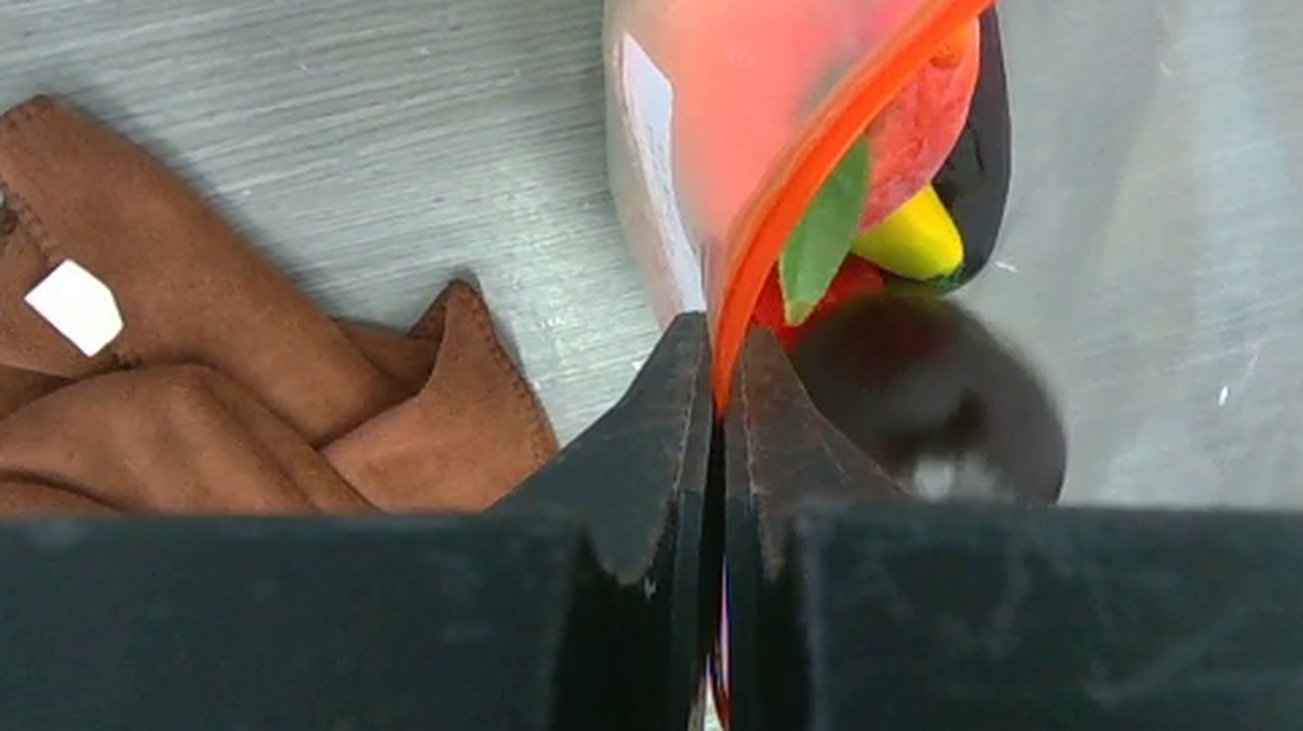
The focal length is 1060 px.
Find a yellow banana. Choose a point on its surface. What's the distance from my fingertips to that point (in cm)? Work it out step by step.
Where the fingertips would meet: pixel (713, 338), depth ≈ 14.9 cm
Yellow banana: pixel (918, 241), depth ≈ 23.9 cm
Forward = object depth - fingertip depth = 23.9 - 14.9 = 9.0 cm
Right of the fingertips ≈ 4.5 cm
Down from the fingertips ≈ -1.2 cm
Distance = √(forward² + right² + down²) = √(9.0² + 4.5² + (-1.2)²) = 10.1 cm
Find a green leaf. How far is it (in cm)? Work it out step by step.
Pixel: (816, 252)
Edge pixels: (786, 303), (870, 155)
Span in the image = √((870 - 786)² + (303 - 155)²) = 170 px
Actual span ≈ 3.1 cm
Distance from the camera = focal length · actual span / span in the image = 1060 · 3.1 / 170 = 19.3 cm
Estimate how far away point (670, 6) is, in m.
0.182
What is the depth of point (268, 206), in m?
0.327
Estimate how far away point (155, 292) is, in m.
0.306
